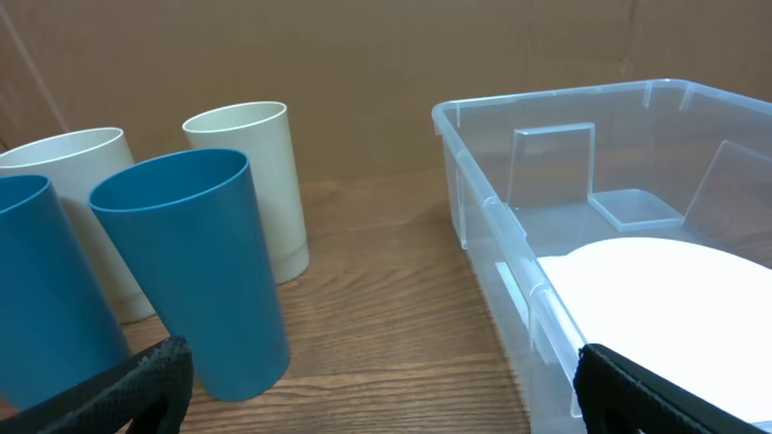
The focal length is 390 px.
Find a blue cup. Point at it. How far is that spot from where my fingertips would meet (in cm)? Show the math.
Where the fingertips would meet: pixel (384, 356), depth ≈ 9.5 cm
Blue cup: pixel (173, 205), depth ≈ 19.9 cm
Forward = object depth − fingertip depth = 19.9 − 9.5 = 10.4 cm
Right of the fingertips ≈ -10.9 cm
Down from the fingertips ≈ -4.0 cm
Total distance = √(forward² + right² + down²) = √(10.4² + (-10.9)² + (-4.0)²) = 15.6 cm
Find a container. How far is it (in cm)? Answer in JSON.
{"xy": [620, 162], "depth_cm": 45.8}
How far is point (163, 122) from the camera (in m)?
0.559
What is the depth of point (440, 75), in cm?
55.3
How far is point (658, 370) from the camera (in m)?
0.256
